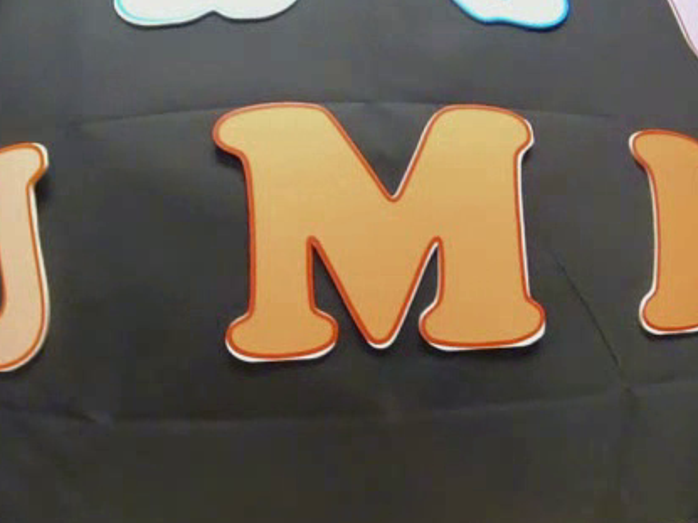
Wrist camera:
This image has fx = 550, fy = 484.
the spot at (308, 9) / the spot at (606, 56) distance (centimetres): 39.9
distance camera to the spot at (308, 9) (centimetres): 61.8
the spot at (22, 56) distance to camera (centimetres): 59.3
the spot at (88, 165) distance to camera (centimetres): 57.9
